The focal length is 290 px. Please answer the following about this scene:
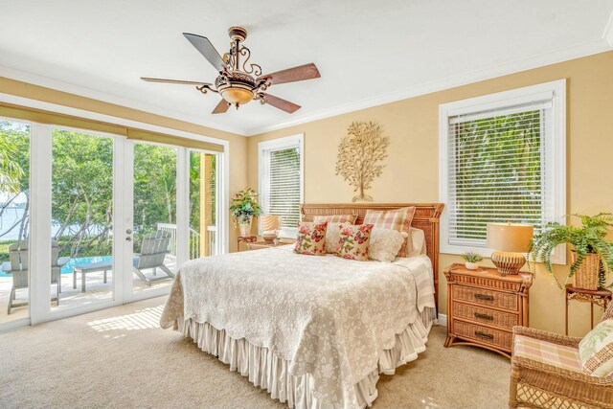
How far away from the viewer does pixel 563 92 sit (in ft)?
8.77

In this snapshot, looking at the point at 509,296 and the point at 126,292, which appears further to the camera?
the point at 126,292

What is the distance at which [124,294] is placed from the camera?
398 cm

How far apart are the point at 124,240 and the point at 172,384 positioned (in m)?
2.48

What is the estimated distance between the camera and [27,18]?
2229 millimetres

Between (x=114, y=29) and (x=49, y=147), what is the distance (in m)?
1.89

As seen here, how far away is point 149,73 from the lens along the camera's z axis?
3.15 meters

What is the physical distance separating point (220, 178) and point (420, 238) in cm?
356

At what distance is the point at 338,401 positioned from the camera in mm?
1652

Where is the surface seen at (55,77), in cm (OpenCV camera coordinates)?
(-283, -143, 324)

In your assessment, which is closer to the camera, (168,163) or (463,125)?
(463,125)

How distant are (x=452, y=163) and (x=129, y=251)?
4356 millimetres

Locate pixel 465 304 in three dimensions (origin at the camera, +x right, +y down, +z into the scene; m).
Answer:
(1.50, 0.93, 2.70)

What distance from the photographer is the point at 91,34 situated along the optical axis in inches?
95.8

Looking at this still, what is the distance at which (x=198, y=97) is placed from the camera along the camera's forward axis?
152 inches

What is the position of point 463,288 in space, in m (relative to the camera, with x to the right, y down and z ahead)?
(1.48, 0.80, 2.72)

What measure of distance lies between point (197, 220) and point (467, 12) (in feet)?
14.5

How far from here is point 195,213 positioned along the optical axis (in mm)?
4832

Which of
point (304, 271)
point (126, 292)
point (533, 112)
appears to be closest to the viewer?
point (304, 271)

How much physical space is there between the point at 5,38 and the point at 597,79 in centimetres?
521

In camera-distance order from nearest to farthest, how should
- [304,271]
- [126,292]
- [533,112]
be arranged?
[304,271]
[533,112]
[126,292]

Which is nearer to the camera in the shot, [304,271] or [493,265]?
[304,271]

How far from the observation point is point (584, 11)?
84.4 inches
